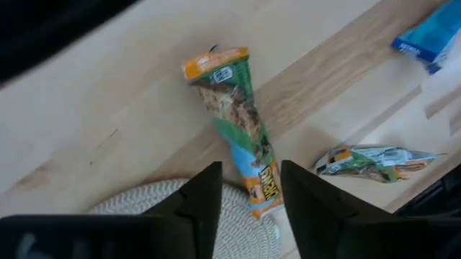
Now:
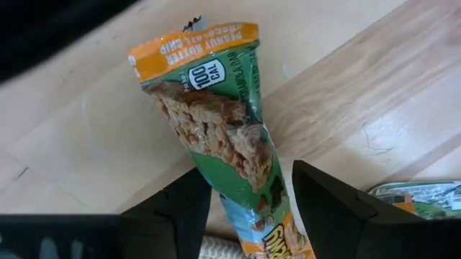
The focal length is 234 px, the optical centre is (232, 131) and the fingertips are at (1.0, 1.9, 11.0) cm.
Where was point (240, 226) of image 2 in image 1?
[244, 167]
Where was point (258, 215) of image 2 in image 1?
[255, 157]
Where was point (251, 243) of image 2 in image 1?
[252, 178]
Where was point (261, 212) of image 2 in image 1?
[256, 155]
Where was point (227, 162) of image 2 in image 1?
[235, 123]
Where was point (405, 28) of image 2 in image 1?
[336, 47]
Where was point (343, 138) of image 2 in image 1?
[307, 115]
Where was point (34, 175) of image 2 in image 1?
[120, 135]
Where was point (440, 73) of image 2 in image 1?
[363, 73]
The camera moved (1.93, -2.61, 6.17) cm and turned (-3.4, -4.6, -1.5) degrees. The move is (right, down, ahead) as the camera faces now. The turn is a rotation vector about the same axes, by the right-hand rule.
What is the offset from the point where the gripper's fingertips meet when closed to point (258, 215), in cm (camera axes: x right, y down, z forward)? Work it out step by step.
Match in image 1: (255, 157)
Lens distortion: small
Corrected for the turn = (255, 157) rotated by (3.4, 4.6, 1.5) degrees = (273, 144)
Shift in y = 144 − 215 = -71 px
Pixels from centre = 144 − 131 = 13 px
Depth = (focal length × move down − pixels from centre × move ahead) / shift = (234 × (-2.61) − 13 × 6.17) / (-71) = (-610.74 − 80.21) / (-71) = -690.95 / (-71) = 9.7 cm
Right of the camera = (x − centre x) × depth / focal length = (258 − 232) × 9.7 / 234 = 1.1 cm
Down from the camera = (y − centre y) × depth / focal length = (215 − 131) × 9.7 / 234 = 3.5 cm
Offset = (right, down, depth) − fingertips = (1.1, 3.5, 9.7) − (1.0, 1.9, 11.0) = (0.1, 1.6, -1.3) cm
Between the fingers? maybe
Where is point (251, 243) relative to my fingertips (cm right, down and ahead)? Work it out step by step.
Match in image 1: (252, 178)
Lens distortion: small
Corrected for the turn = (252, 178) rotated by (3.4, 4.6, 1.5) degrees = (270, 165)
Shift in y = 165 − 243 = -78 px
Pixels from centre = 165 − 131 = 34 px
Depth = (focal length × move down − pixels from centre × move ahead) / shift = (234 × (-2.61) − 34 × 6.17) / (-78) = (-610.74 − 209.78) / (-78) = -820.52 / (-78) = 10.5 cm
Right of the camera = (x − centre x) × depth / focal length = (251 − 232) × 10.5 / 234 = 0.9 cm
Down from the camera = (y − centre y) × depth / focal length = (243 − 131) × 10.5 / 234 = 5.0 cm
Offset = (right, down, depth) − fingertips = (0.9, 5.0, 10.5) − (1.0, 1.9, 11.0) = (-0.1, 3.1, -0.5) cm
Between the fingers? no
